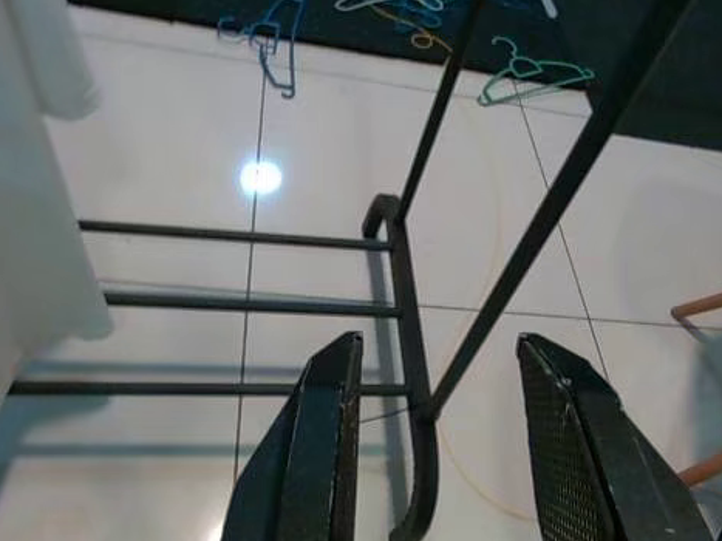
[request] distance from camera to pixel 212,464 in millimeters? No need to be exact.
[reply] 713 millimetres
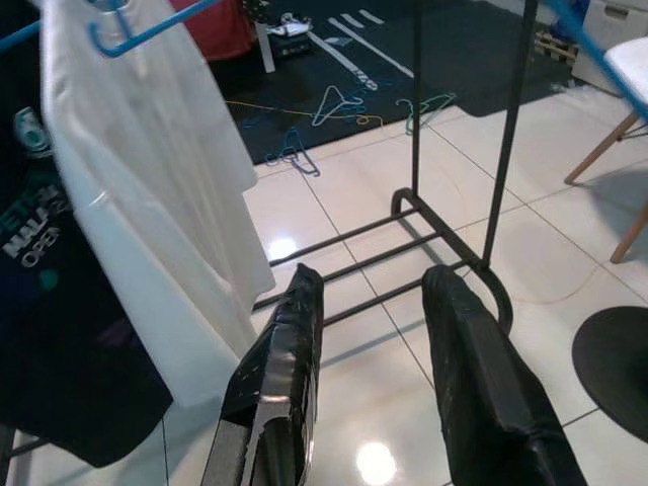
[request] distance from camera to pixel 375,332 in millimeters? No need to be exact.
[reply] 915 millimetres
